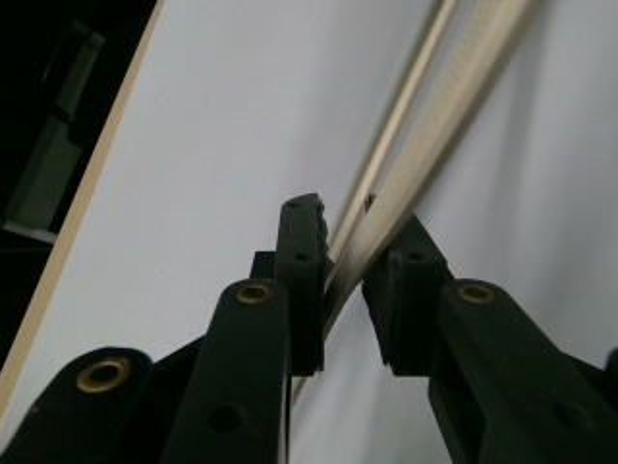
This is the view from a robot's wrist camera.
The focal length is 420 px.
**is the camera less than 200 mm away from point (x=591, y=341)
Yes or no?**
Yes

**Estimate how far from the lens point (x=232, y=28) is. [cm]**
~34.6 cm

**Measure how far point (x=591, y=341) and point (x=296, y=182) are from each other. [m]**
~0.157 m

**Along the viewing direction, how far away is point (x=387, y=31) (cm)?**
~23.5 cm

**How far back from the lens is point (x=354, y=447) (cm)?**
~16.6 cm

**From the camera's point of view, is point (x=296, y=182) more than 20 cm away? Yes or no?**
Yes

